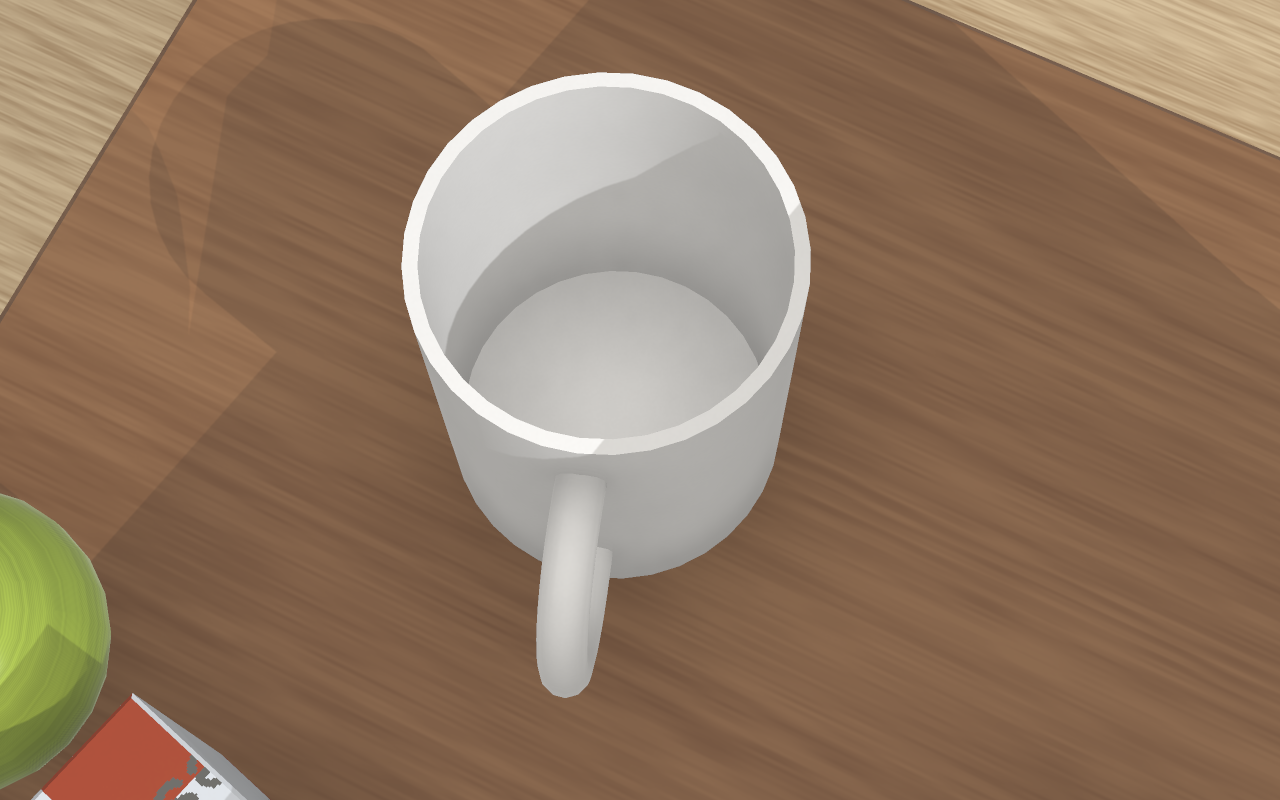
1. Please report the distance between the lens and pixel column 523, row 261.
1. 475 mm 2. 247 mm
1
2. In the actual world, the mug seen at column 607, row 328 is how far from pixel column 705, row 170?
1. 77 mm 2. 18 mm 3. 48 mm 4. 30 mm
1
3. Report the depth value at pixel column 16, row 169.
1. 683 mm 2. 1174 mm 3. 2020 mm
2
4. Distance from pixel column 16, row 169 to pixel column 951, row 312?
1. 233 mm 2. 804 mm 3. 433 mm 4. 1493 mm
2
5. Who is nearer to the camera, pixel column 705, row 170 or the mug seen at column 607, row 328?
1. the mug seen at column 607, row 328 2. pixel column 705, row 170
2
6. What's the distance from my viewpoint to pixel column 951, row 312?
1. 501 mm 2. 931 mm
1
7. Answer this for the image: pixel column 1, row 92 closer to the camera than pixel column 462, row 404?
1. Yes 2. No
2
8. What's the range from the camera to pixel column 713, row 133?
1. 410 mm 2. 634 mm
1
